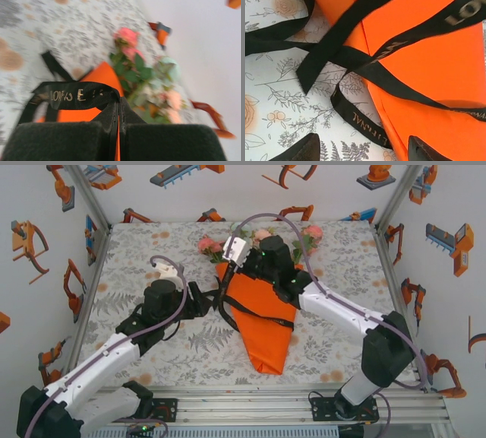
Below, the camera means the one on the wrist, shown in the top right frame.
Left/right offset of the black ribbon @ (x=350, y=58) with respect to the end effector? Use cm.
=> 1.4 to the left
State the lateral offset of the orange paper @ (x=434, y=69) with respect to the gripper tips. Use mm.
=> 97 to the right
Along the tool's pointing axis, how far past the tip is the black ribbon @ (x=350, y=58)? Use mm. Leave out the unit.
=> 137
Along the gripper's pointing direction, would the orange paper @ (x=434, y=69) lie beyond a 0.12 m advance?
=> Yes
